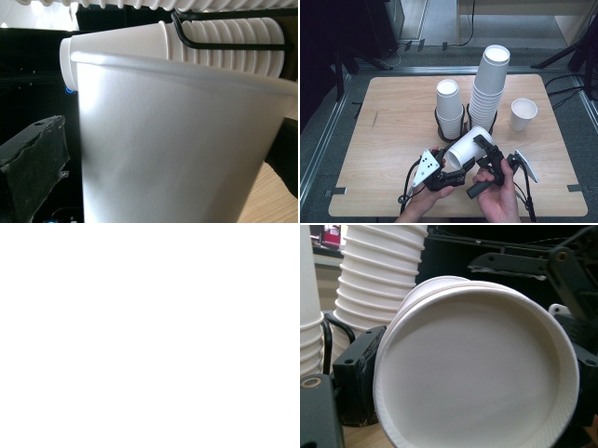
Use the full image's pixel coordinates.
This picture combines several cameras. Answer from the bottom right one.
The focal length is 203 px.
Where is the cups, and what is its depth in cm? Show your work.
Position in the image: (475, 368)
Edge pixels: (375, 362), (577, 362)
Span in pixels = 577 - 375 = 202 px
Physical span: about 7.2 cm
Depth = focal length * physical span / span in pixels = 203 * 7.2 / 202 = 7.2 cm
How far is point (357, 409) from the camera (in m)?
0.07
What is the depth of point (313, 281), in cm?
17.0
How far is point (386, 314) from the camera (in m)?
0.22
